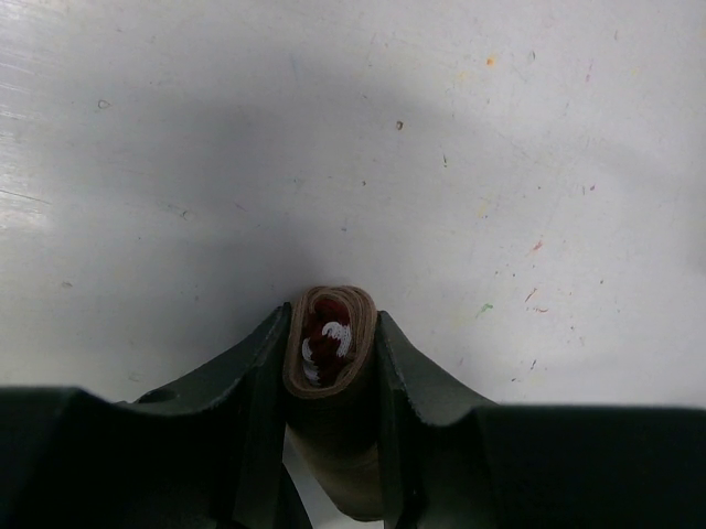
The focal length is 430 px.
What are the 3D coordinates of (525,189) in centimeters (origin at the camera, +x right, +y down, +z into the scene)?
(7.6, -3.4, 18.9)

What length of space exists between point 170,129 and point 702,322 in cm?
42.4

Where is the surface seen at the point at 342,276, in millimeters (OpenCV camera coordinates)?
(-3, 3, 159)

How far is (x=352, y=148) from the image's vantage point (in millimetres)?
141

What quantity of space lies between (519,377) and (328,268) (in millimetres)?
152

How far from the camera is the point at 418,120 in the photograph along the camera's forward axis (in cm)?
14.9

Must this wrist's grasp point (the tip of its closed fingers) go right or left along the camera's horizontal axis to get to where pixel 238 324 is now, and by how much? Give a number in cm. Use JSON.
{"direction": "left", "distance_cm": 3.2}

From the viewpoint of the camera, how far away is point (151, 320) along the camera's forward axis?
0.427 ft

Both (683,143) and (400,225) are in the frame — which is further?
(683,143)

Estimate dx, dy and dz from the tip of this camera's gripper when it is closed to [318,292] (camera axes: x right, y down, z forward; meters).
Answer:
(-0.005, -0.009, -0.003)

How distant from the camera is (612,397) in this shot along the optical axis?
32.2 centimetres

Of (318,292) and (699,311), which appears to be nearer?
(318,292)

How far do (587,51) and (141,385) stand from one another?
8.28 inches

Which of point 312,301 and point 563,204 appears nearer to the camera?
point 312,301

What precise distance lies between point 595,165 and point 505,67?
0.08 m

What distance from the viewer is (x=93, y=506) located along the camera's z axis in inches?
1.16

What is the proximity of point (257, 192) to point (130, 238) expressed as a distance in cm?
3.8

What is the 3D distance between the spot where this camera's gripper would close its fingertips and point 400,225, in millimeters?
44

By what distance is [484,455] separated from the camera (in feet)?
0.10

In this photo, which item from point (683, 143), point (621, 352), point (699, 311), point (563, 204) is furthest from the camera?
point (699, 311)

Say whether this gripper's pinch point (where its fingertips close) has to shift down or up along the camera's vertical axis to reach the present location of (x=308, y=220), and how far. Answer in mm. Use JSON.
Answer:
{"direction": "up", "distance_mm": 33}

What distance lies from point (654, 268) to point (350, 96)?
0.816 feet

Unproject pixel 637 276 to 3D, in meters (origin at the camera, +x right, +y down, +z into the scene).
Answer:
(0.180, 0.005, 0.269)

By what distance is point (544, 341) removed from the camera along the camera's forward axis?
24.4 cm

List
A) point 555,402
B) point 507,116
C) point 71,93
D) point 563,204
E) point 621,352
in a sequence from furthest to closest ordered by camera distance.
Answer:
point 621,352
point 555,402
point 563,204
point 507,116
point 71,93

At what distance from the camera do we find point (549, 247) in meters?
0.21

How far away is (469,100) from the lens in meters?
0.16
